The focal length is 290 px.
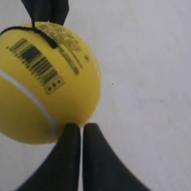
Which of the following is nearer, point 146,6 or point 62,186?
point 62,186

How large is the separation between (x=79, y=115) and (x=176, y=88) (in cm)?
22.5

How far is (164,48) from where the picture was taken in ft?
1.203

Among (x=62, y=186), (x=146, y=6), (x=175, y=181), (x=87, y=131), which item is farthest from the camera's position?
(x=146, y=6)

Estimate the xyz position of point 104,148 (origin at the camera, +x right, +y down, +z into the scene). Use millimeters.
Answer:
(3, 17, 96)

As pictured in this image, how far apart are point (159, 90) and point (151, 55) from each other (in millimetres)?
58

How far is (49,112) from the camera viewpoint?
0.112 m

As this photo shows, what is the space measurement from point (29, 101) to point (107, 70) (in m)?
0.231

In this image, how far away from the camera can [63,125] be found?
0.382ft

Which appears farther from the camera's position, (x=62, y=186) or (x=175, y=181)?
(x=175, y=181)

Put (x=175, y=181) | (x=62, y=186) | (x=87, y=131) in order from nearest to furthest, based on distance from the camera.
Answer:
(x=62, y=186), (x=87, y=131), (x=175, y=181)

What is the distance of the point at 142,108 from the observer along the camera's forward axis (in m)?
0.300

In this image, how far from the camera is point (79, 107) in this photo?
117 millimetres

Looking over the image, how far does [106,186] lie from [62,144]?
2.7 centimetres

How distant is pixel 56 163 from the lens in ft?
0.282

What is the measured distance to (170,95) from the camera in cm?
31.3

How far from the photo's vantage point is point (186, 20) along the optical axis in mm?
414

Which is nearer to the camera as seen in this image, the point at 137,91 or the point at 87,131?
the point at 87,131

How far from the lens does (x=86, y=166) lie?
3.62 inches

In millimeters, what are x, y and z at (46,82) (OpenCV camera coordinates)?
(-19, -5, 110)

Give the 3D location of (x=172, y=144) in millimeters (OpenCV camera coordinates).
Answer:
(71, 44, 273)

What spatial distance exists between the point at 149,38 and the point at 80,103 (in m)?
0.287

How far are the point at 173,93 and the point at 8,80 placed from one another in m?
0.238
